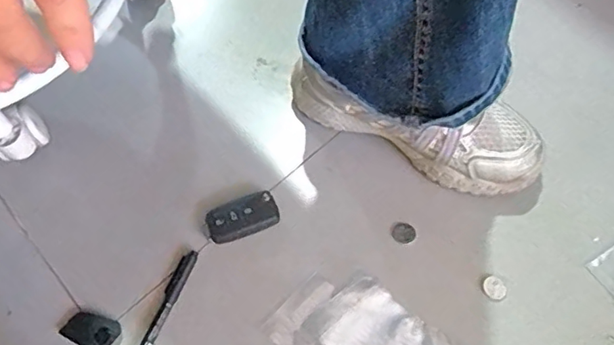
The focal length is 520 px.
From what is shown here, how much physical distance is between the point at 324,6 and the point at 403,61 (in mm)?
70

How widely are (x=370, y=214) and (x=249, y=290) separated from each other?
0.415 feet

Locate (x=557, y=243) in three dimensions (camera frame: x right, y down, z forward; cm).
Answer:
(21.7, 6.1, 44.7)

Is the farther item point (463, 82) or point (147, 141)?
point (147, 141)

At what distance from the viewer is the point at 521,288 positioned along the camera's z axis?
1.411 feet

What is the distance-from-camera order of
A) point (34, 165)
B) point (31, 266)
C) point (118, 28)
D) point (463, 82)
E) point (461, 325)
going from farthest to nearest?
point (118, 28) → point (34, 165) → point (31, 266) → point (461, 325) → point (463, 82)

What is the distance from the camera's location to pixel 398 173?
48.3 centimetres

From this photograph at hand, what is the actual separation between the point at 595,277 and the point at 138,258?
39.4 centimetres

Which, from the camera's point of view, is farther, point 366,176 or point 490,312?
point 366,176

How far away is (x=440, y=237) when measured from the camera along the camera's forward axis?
0.453 meters

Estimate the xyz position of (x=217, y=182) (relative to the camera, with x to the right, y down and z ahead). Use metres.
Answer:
(-0.085, 0.010, 0.496)

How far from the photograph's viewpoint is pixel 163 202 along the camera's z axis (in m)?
0.490

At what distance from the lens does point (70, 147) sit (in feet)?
1.718

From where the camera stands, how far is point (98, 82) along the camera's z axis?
56.1cm

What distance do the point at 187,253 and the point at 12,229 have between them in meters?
0.170

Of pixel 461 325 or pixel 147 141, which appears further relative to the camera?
pixel 147 141

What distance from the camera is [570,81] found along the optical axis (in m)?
0.546

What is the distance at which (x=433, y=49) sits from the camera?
354 mm

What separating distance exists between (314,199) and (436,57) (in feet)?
0.602

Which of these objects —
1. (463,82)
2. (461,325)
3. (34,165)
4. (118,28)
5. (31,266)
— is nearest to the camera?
(463,82)

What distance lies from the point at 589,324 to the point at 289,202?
26.8 cm

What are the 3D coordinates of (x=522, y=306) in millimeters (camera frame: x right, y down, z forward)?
(176, 109, 423)

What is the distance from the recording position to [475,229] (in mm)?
456
